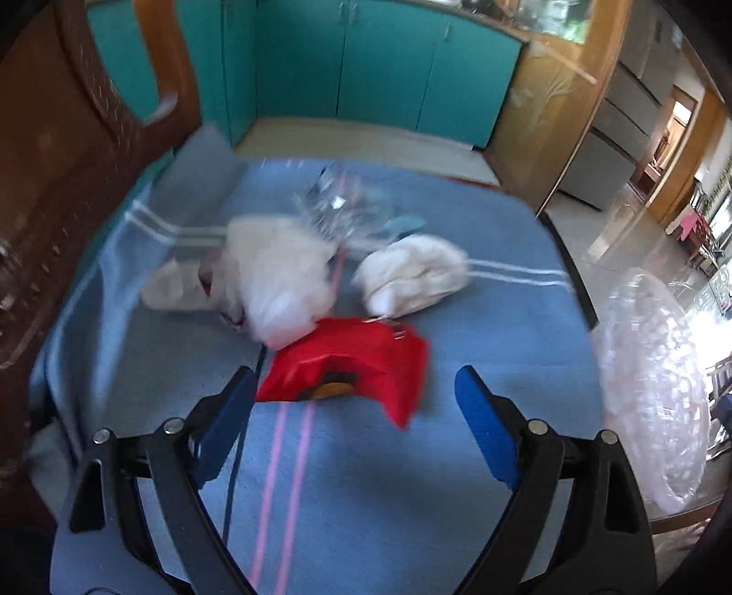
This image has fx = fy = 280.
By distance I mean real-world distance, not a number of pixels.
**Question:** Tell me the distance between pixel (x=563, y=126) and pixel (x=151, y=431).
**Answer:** Around 129.1cm.

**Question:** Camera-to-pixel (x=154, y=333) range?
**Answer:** Around 15.7cm.

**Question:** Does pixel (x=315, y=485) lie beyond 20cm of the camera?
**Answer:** No.

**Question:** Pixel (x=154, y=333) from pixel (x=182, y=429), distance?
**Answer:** Around 12.9cm.

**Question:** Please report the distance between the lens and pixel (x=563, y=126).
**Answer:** Around 69.1cm.

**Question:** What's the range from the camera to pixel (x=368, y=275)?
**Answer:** Around 15.8cm.

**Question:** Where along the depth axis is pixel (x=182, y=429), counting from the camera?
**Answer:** Around 6.4cm.

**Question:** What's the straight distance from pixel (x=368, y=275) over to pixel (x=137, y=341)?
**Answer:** Around 16.6cm.

